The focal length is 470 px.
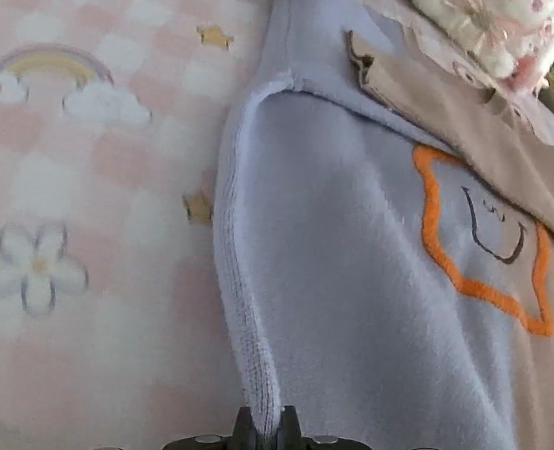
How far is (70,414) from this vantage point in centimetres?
13.5

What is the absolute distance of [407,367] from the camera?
0.181 m

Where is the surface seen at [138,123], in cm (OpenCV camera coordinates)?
(-6.7, -5.2, 22.0)

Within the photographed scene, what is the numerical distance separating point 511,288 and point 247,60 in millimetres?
224

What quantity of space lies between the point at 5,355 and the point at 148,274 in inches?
2.53

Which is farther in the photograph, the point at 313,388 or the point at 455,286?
the point at 455,286

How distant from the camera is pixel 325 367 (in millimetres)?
174

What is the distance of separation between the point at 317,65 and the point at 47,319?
0.225 m

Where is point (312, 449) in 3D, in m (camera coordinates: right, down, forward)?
(0.008, 0.049, 0.095)

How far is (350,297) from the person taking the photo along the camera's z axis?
0.195m

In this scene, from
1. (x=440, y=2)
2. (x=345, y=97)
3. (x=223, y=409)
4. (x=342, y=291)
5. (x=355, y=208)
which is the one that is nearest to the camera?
(x=223, y=409)

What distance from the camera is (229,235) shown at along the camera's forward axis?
178 millimetres

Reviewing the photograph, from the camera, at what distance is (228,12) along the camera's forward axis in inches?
12.48

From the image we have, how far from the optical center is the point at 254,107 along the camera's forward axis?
24.3cm

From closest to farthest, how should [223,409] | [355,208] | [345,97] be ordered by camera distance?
1. [223,409]
2. [355,208]
3. [345,97]

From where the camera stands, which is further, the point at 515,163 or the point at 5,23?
the point at 515,163

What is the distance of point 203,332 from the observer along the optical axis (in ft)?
0.577

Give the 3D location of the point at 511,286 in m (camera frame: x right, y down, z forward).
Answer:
(0.152, 0.035, 0.274)

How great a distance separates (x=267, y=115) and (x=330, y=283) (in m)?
0.104

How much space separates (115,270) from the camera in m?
0.173

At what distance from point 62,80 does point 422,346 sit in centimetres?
21.4

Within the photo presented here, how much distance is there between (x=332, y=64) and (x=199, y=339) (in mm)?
212
